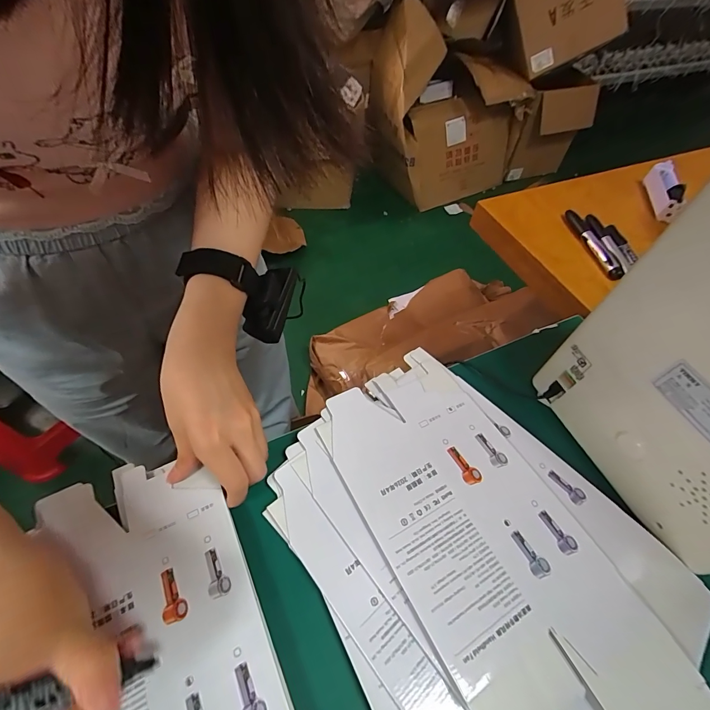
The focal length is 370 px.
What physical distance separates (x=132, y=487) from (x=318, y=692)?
197mm

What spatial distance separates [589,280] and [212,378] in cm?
44.9

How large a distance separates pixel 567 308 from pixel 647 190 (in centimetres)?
31.5

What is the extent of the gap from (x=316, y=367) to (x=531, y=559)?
0.95 meters

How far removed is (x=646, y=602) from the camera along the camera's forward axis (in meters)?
0.25

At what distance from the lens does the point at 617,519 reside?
0.29 m

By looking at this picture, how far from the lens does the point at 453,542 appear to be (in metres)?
0.26

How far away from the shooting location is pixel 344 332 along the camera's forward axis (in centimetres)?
116.5

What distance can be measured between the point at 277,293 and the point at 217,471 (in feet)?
0.52

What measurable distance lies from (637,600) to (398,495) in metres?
0.17

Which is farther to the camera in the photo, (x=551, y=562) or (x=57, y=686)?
(x=551, y=562)

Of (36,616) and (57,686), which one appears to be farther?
(36,616)

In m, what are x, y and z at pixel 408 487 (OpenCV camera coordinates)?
(0.041, 0.101, 0.280)

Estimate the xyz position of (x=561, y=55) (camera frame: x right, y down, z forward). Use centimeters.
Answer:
(81.9, -119.0, 146.3)

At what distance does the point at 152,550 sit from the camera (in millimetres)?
264

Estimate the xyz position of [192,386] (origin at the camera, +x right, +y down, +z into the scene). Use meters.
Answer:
(-0.115, 0.022, 0.261)

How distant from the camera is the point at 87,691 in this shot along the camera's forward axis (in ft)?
0.56

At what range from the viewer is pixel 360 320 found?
121.1 cm

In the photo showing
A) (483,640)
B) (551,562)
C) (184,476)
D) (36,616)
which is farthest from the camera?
(184,476)

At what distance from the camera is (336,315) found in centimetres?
170.7

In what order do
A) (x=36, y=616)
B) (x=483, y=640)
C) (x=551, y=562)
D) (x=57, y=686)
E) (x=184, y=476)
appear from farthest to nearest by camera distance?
(x=184, y=476), (x=551, y=562), (x=483, y=640), (x=36, y=616), (x=57, y=686)

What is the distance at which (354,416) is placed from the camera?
313 mm

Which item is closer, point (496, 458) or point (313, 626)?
point (313, 626)
